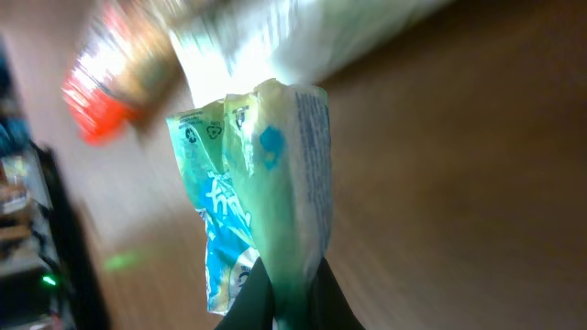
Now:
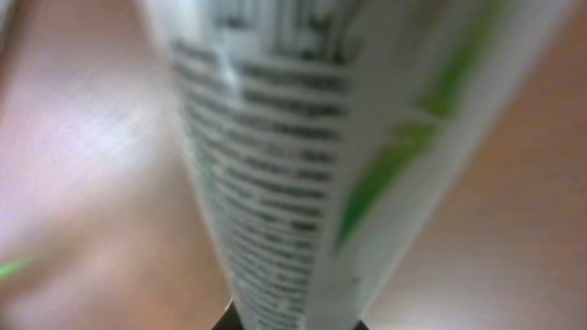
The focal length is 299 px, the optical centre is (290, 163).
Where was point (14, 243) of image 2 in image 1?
[145, 250]
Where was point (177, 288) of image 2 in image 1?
out of view
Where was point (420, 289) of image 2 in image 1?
out of view
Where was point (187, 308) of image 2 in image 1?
out of view
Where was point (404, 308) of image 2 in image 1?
out of view
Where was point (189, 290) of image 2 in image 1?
out of view
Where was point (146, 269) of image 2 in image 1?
out of view
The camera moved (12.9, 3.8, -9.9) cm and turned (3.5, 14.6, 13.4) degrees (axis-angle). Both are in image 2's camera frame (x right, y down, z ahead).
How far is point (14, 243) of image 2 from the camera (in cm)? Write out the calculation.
Match in image 1: (145, 250)
Lens distortion: small
With the camera's turn undone = (145, 250) rotated by (-3.5, -14.6, -13.4) degrees = (64, 335)
Disparity in y = 335 - 243 = 92 px
Pixels from centre = 335 - 163 = 172 px
Depth = (focal length × move down - pixels from centre × move ahead) / disparity = (299 × 3.8 - 172 × (-9.9)) / 92 = (1136.2 - (-1702.8)) / 92 = 2839 / 92 = 30.9 cm
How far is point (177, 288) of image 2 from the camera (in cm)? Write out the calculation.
Match in image 1: out of view, so can't triangulate
Estimated depth ≈ 24.3 cm
